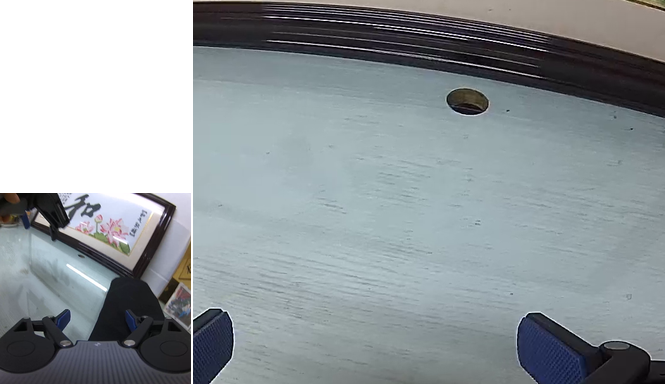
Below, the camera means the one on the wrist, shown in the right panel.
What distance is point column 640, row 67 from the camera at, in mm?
around 383 mm
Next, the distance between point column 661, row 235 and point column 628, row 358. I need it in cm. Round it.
around 27 cm
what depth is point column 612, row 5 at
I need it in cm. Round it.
around 36 cm
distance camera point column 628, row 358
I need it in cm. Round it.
around 9 cm
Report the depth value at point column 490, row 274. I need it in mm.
around 297 mm
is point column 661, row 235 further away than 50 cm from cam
no
